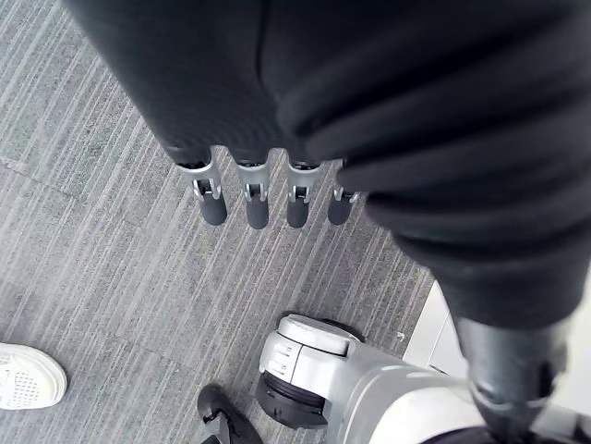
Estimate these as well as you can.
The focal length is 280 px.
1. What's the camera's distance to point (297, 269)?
0.573 meters
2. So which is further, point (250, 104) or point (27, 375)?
point (27, 375)
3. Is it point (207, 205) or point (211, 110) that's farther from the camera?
point (207, 205)
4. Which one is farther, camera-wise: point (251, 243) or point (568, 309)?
point (251, 243)
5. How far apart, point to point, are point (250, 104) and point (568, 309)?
0.096 meters
